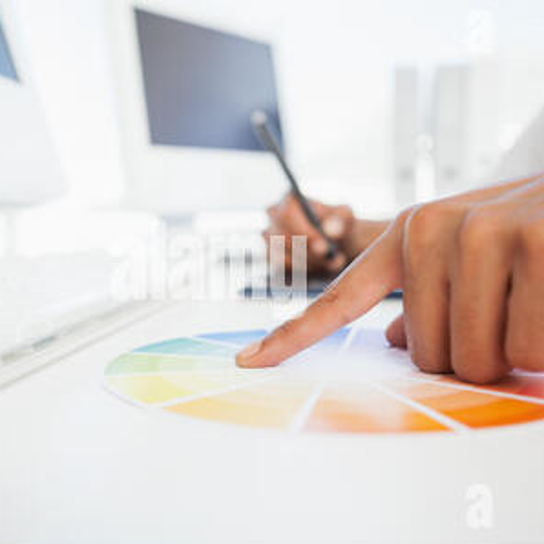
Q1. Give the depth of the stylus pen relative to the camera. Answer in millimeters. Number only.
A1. 642

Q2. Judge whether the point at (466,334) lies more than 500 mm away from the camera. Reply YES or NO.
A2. NO

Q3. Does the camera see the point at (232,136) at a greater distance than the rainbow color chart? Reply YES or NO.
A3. YES

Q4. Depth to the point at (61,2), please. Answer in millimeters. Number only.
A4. 916

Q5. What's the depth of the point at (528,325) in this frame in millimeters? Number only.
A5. 322

